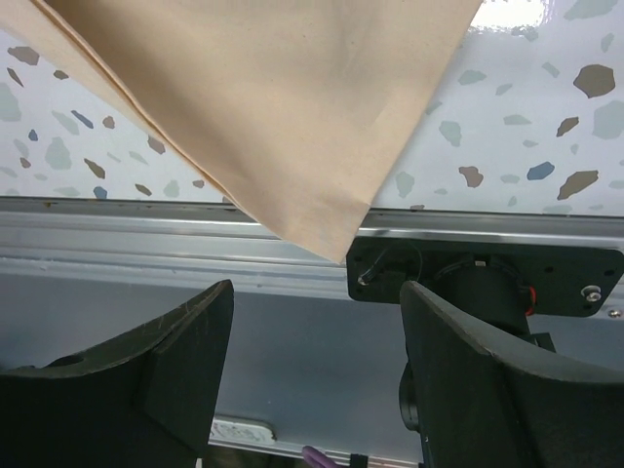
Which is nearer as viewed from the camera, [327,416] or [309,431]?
[327,416]

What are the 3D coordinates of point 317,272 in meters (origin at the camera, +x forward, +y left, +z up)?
(0.339, 0.002, -0.028)

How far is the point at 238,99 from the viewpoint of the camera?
0.238 meters

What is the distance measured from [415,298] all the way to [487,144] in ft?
0.497

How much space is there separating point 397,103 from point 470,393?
183 millimetres

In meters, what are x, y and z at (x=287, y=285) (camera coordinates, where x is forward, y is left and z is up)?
(0.358, 0.030, -0.042)

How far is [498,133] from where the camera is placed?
0.744 feet

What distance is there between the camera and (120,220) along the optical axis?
1.090ft

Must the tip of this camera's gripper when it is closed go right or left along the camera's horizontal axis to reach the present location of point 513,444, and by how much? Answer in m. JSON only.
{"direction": "right", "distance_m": 0.035}

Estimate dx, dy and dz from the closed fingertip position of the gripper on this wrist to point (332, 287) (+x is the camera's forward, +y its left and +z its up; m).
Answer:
(0.199, -0.013, -0.025)

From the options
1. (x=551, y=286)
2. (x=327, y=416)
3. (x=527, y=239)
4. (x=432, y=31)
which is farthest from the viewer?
(x=327, y=416)

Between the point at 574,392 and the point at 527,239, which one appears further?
the point at 527,239

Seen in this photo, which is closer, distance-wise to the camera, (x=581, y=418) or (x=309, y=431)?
(x=581, y=418)

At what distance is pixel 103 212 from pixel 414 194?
26.5cm

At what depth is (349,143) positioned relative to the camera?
0.810ft

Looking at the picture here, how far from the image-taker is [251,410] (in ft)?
1.930

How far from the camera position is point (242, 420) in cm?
61.2

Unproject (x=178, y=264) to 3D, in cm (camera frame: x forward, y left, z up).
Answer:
(36.4, 13.4, -2.3)

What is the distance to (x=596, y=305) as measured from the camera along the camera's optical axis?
29.8 centimetres

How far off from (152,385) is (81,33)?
236mm

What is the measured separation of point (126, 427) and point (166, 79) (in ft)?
0.724

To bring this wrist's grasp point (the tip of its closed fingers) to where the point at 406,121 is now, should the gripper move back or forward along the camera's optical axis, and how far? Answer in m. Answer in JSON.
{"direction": "forward", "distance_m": 0.081}

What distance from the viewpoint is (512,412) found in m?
0.062

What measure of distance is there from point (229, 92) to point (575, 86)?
195 mm

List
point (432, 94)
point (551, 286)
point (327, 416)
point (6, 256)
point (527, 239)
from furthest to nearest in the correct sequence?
point (327, 416) → point (6, 256) → point (551, 286) → point (527, 239) → point (432, 94)

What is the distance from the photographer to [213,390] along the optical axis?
0.390 ft

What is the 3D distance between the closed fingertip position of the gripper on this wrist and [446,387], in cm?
6.6
